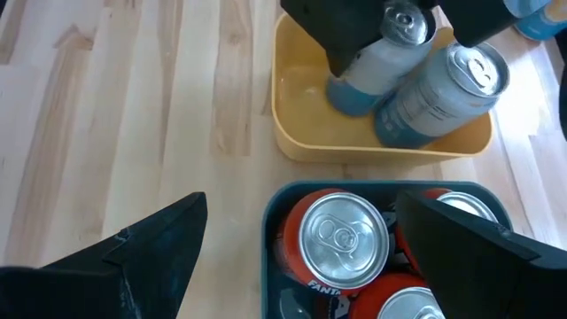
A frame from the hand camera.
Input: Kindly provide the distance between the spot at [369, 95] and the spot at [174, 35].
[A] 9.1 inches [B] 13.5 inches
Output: A
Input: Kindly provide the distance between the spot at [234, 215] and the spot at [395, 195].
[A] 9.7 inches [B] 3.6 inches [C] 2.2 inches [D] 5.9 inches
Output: D
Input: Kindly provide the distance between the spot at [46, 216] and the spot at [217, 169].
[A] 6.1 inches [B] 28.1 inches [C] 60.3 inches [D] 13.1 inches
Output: A
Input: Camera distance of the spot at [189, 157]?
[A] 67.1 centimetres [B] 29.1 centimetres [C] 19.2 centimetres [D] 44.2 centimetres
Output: B
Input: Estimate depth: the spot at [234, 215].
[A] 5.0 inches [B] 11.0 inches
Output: B
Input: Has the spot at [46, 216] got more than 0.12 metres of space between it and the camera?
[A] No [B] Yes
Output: B
